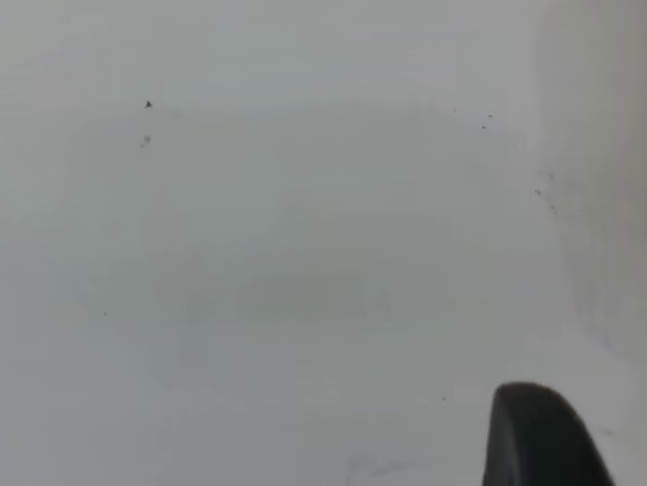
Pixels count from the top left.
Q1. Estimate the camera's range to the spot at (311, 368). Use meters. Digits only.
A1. 0.451

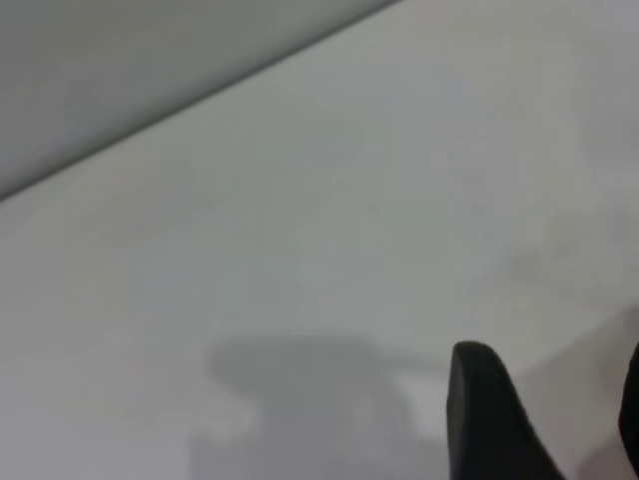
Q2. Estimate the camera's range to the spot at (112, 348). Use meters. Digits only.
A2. 0.372

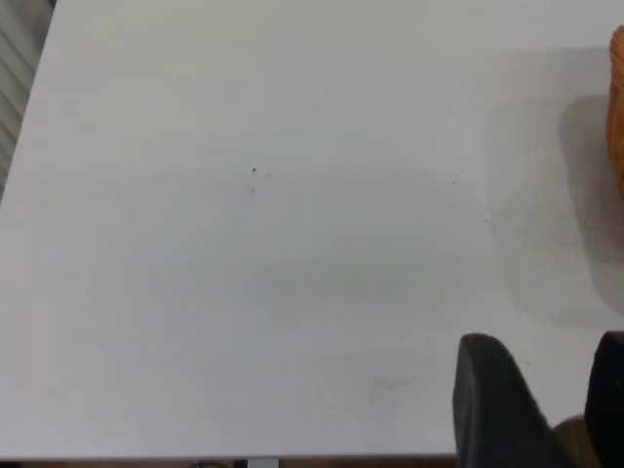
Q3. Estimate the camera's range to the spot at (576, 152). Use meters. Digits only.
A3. 0.505

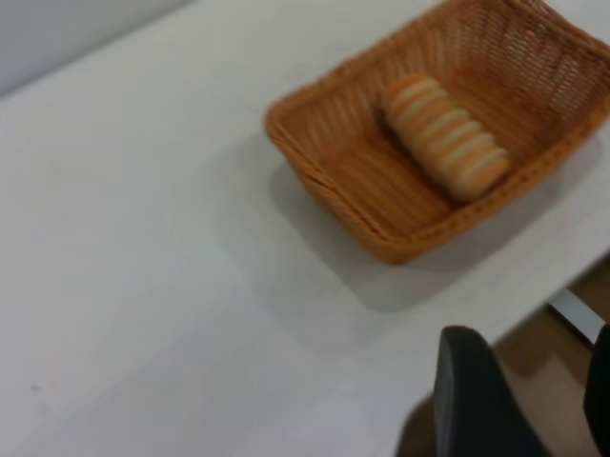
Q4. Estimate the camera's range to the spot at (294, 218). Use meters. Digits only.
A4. 0.570

